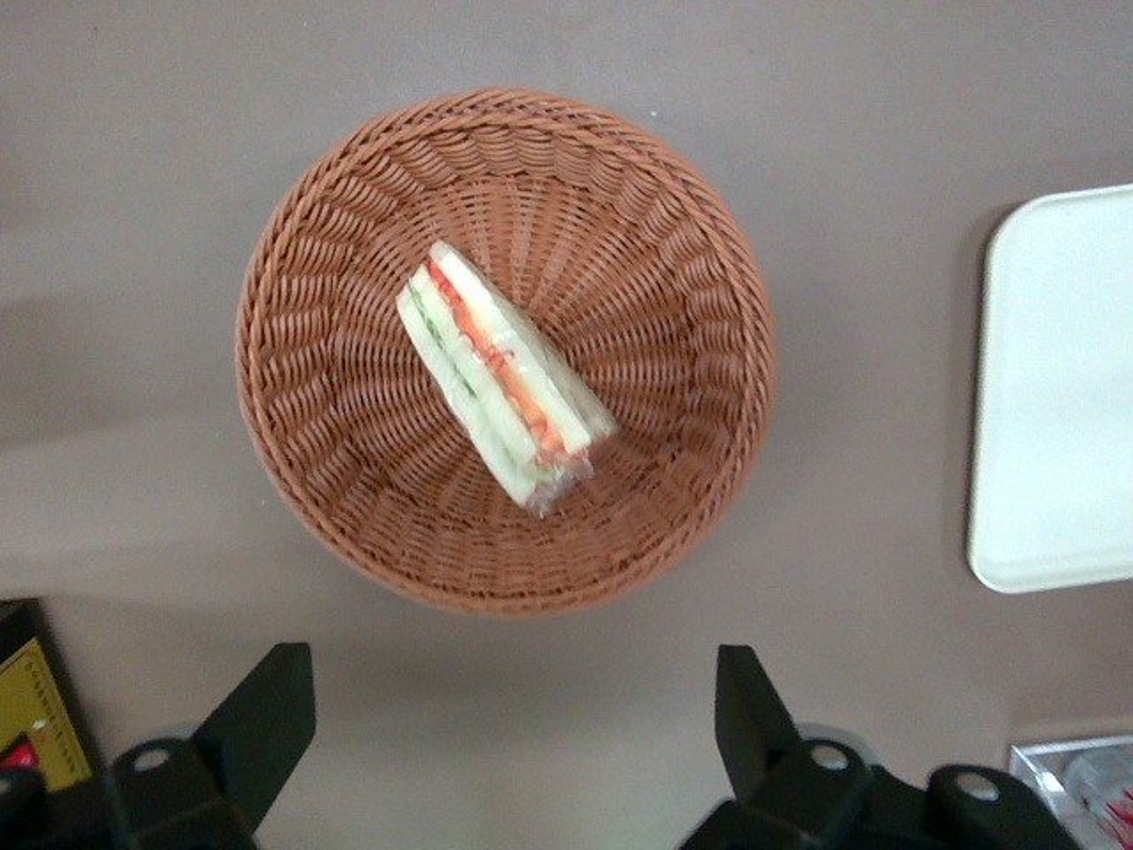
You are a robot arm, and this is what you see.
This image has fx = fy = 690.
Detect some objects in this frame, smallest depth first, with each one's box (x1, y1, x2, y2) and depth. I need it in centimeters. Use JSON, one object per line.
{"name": "wrapped sandwich", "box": [397, 241, 616, 515], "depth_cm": 31.6}
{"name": "brown wicker basket", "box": [237, 89, 774, 616], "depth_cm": 39.5}
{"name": "yellow and black box", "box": [0, 599, 101, 792], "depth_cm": 46.2}
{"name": "white plastic tray", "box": [968, 186, 1133, 593], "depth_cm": 46.5}

